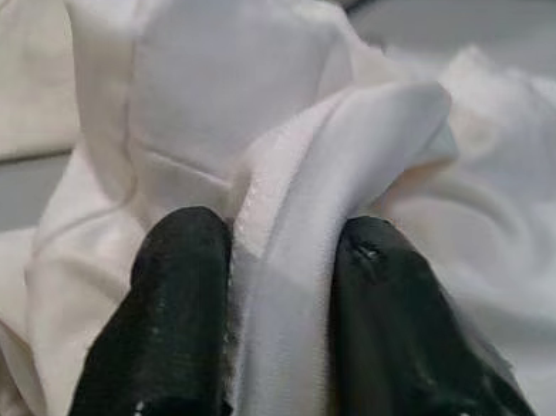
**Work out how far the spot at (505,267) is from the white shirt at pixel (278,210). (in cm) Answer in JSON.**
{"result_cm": 6}

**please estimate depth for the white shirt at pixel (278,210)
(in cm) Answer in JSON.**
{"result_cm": 8}

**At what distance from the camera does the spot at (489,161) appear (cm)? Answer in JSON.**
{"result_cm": 13}

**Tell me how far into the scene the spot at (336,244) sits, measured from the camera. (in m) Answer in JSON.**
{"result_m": 0.08}

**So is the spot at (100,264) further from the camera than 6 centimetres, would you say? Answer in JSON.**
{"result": true}

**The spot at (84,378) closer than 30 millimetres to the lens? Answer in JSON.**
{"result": false}

